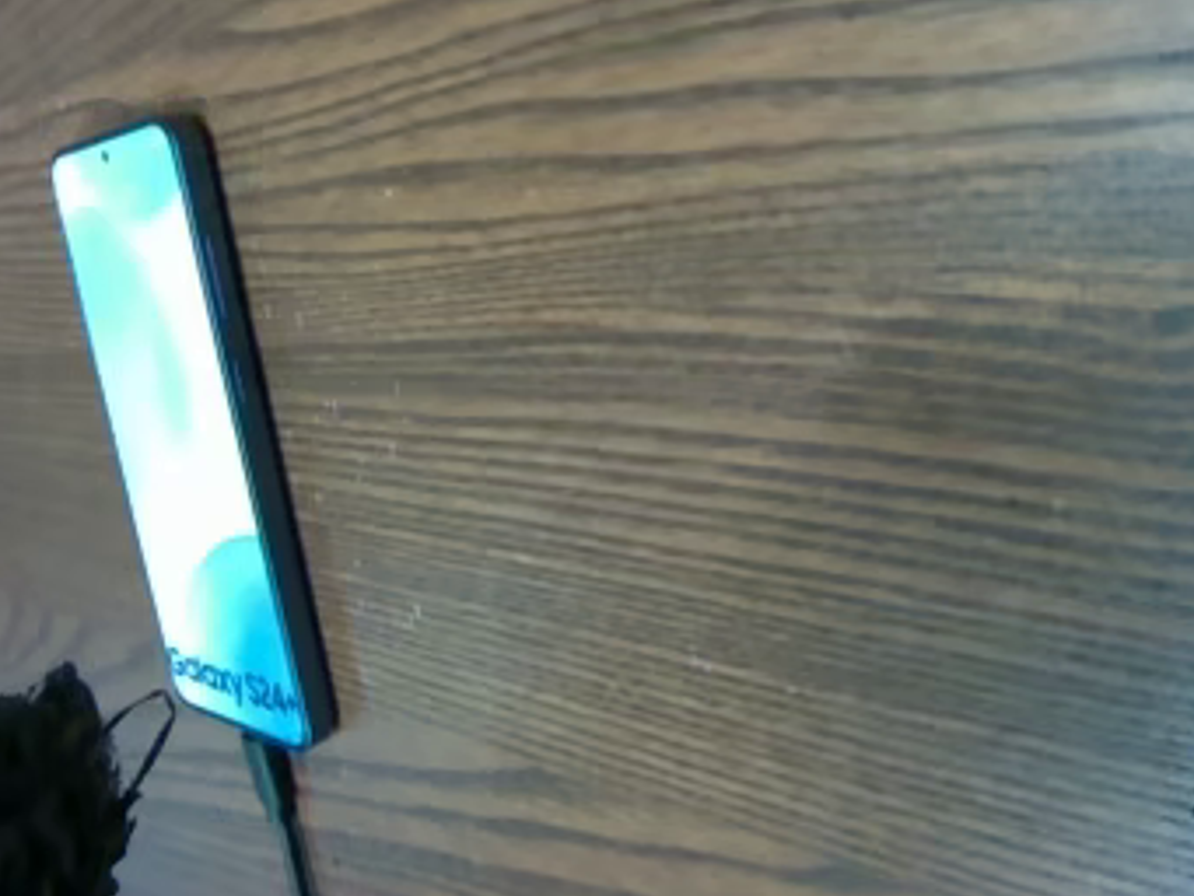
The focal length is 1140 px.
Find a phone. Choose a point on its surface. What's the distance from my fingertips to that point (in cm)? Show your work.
Where the fingertips would meet: pixel (698, 745), depth ~ 9.5 cm
Phone: pixel (138, 180), depth ~ 27.0 cm
Forward = object depth - fingertip depth = 27.0 - 9.5 = 17.5 cm
Right of the fingertips ~ -13.4 cm
Down from the fingertips ~ -7.0 cm
Straight-line distance = sqrt(forward**2 + right**2 + down**2) = sqrt(17.5**2 + (-13.4)**2 + (-7.0)**2) = 23.1 cm
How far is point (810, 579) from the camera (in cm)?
17.6
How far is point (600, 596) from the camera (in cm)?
20.9
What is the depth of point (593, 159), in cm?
18.7
